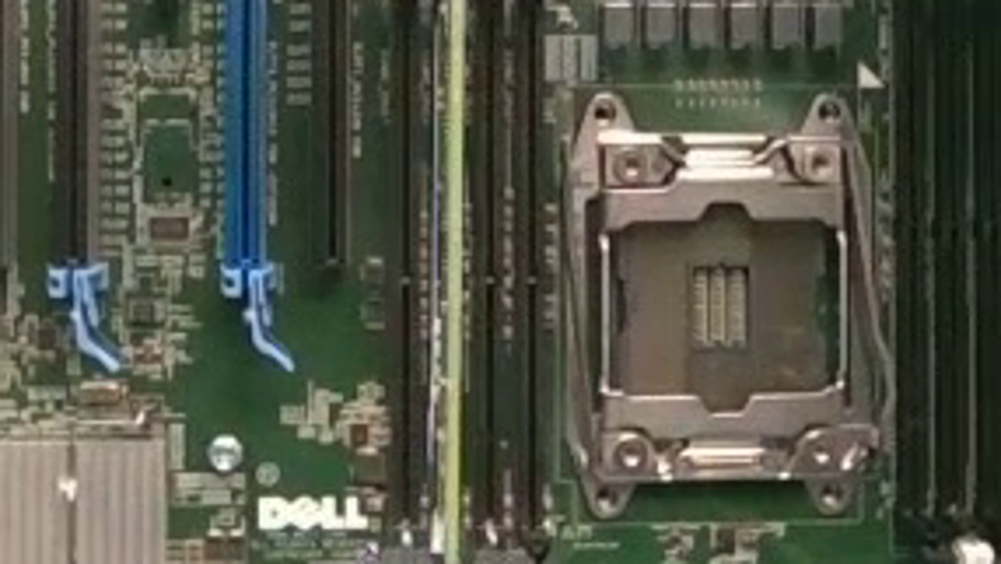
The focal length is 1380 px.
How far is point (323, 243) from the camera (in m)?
0.329
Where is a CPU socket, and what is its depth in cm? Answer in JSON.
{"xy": [729, 362], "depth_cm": 33.7}
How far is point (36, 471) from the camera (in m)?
0.327
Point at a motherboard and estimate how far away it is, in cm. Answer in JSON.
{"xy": [341, 141], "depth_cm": 33.2}
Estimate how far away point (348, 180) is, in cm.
33.4
